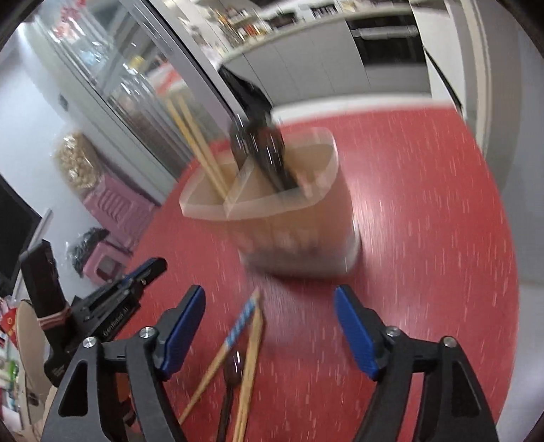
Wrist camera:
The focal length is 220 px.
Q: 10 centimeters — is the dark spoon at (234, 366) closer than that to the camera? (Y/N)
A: N
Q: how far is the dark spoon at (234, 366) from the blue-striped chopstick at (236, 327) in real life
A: ~5.0 centimeters
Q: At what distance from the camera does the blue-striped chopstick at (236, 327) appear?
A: ~24.4 centimeters
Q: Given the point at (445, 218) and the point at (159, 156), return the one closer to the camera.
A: the point at (445, 218)
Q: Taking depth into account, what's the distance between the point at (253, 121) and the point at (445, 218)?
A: ~24.5 centimeters
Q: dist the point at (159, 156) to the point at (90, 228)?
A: ~80.8 centimeters
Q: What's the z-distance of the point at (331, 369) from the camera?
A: ~17.2 centimeters
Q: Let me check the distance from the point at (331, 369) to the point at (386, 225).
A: ~17.6 centimeters
